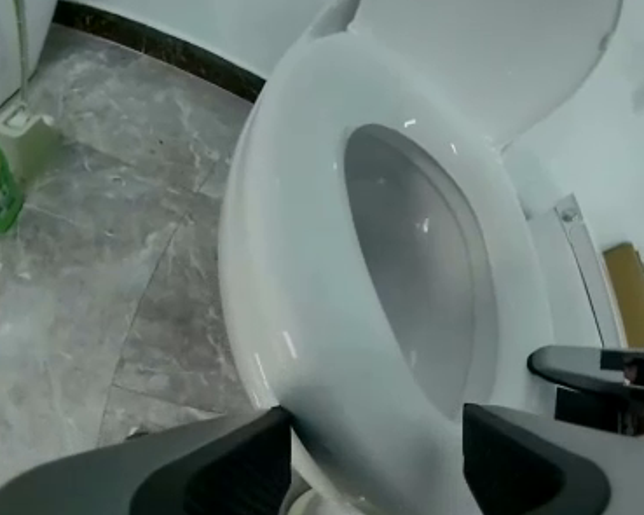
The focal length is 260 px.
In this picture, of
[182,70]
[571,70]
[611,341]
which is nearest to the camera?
[571,70]

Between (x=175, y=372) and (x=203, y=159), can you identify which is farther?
(x=203, y=159)

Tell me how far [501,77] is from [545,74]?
0.08m

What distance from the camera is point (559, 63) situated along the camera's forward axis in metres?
0.25

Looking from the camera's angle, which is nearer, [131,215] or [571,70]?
[571,70]

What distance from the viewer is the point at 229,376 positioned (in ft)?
1.46

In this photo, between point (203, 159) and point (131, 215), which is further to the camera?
point (203, 159)

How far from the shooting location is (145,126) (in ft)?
1.88

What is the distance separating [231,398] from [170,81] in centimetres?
83.2

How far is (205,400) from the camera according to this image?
1.343ft

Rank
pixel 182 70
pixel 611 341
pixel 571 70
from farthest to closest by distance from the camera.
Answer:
pixel 182 70 → pixel 611 341 → pixel 571 70

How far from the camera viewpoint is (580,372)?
124mm

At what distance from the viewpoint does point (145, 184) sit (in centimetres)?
52.2

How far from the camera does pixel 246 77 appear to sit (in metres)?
0.71

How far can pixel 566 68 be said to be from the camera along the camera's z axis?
25.1 cm

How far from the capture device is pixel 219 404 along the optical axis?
1.365 feet

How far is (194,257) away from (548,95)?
0.69 m

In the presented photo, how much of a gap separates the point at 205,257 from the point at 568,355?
572mm

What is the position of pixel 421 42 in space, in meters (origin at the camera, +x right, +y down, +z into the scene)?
(0.118, -0.291, 0.284)

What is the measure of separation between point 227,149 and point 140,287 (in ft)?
1.31

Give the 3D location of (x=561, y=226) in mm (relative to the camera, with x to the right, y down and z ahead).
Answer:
(701, -109, 587)

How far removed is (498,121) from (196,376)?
25.80 inches

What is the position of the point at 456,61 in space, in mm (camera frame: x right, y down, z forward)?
(173, -280, 293)
